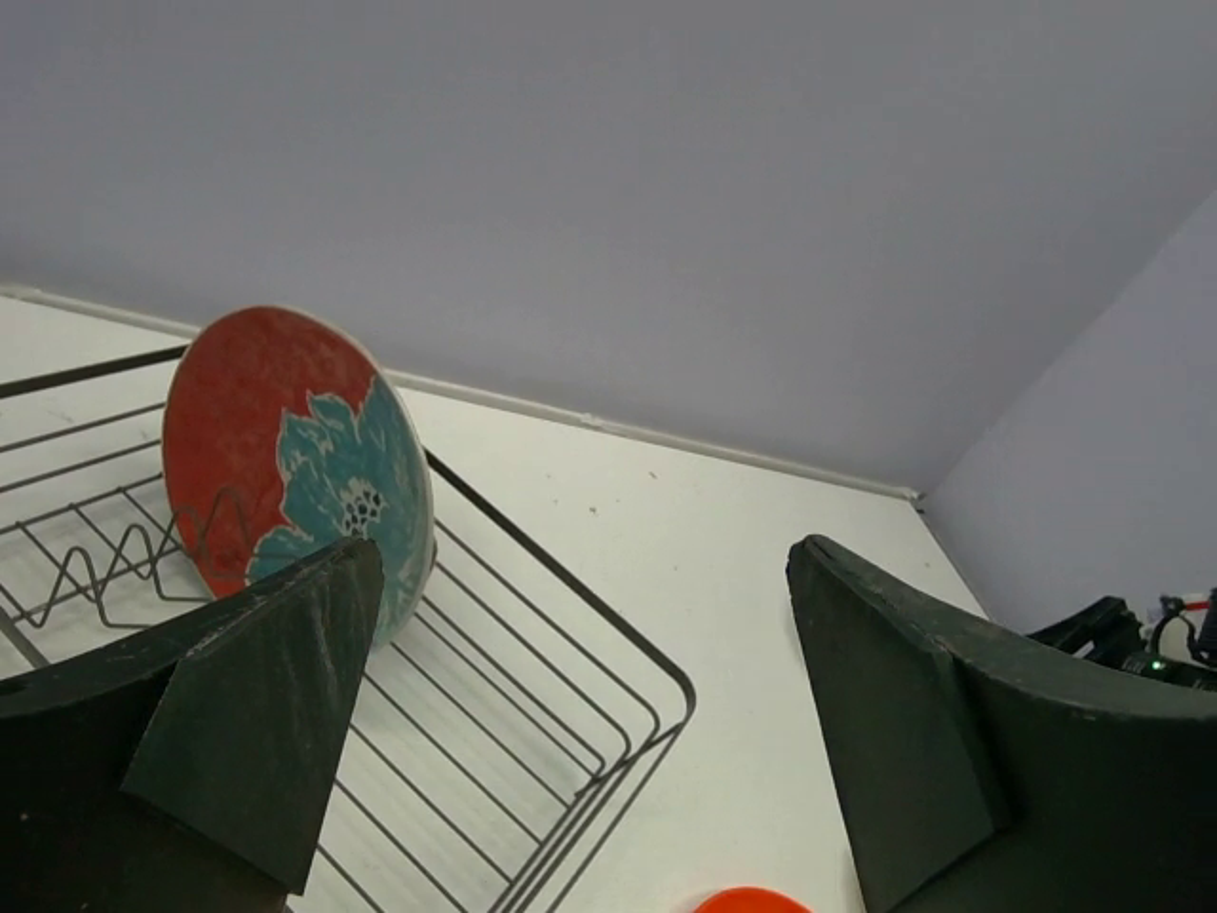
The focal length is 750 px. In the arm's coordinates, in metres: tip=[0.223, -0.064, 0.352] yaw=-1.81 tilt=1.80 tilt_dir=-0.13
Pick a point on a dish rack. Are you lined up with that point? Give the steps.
Dish rack: pixel (518, 718)
Where the gripper would land if lowered vertically: below the image
Gap right in the image ≈ 0.086 m
Gap up in the image ≈ 0.200 m
Image right, in the arm's axes = (cos(yaw), sin(yaw)) = (cos(-1.81), sin(-1.81)) = (-0.237, -0.972)
Image up, in the arm's axes = (-sin(yaw), cos(yaw)) = (0.972, -0.237)
Move = gap right · image right + gap up · image up = 0.086 · (-0.237, -0.972) + 0.200 · (0.972, -0.237) = (0.174, -0.131) m
Goal = tip + move = (0.223, -0.064) + (0.174, -0.131) = (0.397, -0.195) m
Length of the move = √(0.174² + (-0.131)²) = 0.218 m
Lined up (within 0.02 m)? 0.218 ≥ 0.02, so no
